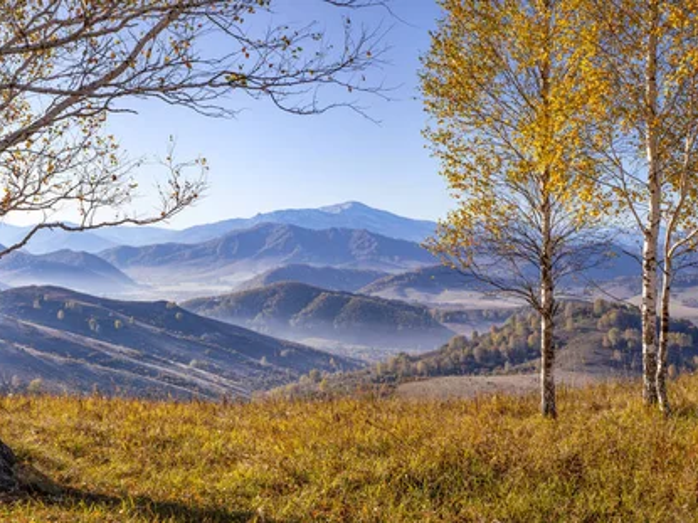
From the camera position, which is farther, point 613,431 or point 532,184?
point 532,184

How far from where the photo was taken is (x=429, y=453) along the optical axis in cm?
709

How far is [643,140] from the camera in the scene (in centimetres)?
1180

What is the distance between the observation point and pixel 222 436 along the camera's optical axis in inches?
339

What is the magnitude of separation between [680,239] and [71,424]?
37.8 ft

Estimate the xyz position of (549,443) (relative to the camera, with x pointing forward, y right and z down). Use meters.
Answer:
(7.67, 2.52, 2.29)

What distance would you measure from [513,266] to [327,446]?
6.17 m

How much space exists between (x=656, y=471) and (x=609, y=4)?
863 cm

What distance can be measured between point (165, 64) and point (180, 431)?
5.01m

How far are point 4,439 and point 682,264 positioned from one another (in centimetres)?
1195

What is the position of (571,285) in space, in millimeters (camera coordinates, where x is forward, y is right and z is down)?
(15077, 5499, 585)

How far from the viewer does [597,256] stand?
42.6 ft

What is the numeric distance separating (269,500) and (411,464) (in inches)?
63.6

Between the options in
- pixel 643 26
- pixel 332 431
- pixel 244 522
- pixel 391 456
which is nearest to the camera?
pixel 244 522

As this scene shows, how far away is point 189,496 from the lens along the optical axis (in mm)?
6263

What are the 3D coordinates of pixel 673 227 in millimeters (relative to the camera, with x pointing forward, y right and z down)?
(11713, 6241, -645)

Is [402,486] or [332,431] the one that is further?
[332,431]

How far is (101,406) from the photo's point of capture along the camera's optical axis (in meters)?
10.9

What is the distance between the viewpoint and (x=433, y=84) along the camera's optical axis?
12468mm

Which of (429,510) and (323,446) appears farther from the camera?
(323,446)

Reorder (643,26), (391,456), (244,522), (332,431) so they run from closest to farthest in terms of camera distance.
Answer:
1. (244,522)
2. (391,456)
3. (332,431)
4. (643,26)

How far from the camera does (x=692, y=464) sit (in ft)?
21.8

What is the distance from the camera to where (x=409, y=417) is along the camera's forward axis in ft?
32.0
